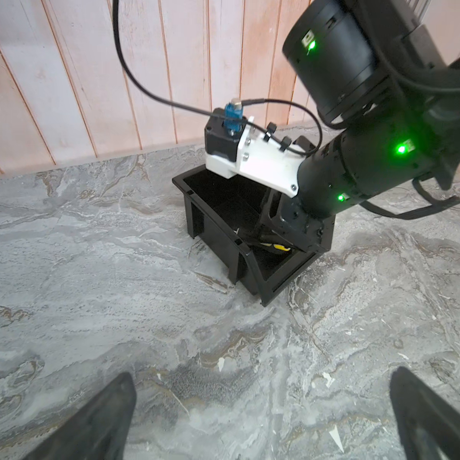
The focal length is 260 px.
> What distance is the black bin seen at (253,262) from the robot's fingertips? Use inches.
about 6.8 inches
